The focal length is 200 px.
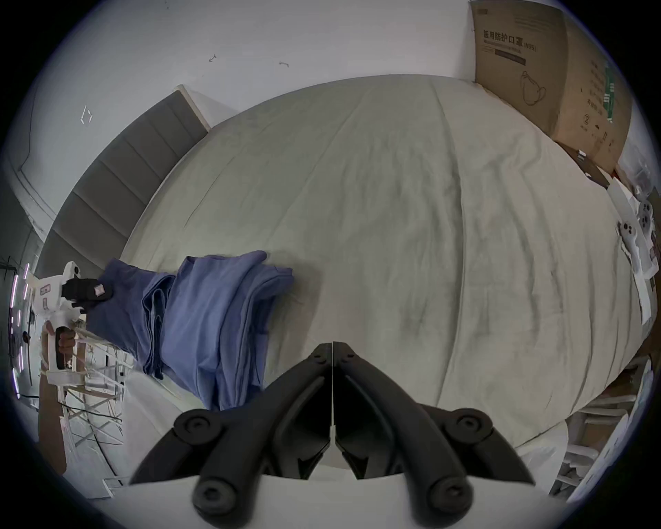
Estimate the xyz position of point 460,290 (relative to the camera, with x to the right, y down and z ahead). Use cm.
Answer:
(12.3, 2.4, 15.8)

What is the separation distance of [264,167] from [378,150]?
0.718 ft

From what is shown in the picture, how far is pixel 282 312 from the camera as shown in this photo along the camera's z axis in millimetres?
196

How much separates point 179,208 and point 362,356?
528 mm

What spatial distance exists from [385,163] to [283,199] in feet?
0.533

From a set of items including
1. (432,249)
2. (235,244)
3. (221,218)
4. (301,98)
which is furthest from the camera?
(301,98)

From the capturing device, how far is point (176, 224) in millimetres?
362

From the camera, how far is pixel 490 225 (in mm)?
176

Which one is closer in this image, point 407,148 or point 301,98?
point 407,148

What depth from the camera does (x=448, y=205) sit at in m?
0.201

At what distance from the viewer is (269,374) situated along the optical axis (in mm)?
170

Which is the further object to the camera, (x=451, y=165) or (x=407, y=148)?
(x=407, y=148)

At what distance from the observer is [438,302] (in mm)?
160

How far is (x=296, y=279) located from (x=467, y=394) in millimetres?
204

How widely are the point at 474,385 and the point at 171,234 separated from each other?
0.568 metres

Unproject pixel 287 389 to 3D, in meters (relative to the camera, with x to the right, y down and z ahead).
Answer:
(-0.016, 0.046, 0.061)

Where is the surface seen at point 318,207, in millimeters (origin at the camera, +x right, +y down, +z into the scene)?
(-16, -75, 249)

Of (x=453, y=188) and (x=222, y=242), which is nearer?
(x=453, y=188)

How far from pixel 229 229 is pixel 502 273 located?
0.369 meters

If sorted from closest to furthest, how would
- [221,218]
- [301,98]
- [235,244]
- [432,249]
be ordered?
[432,249]
[235,244]
[221,218]
[301,98]

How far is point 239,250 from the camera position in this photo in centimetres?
25.4

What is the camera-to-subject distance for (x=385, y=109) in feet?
1.182

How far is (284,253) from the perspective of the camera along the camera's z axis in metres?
0.229
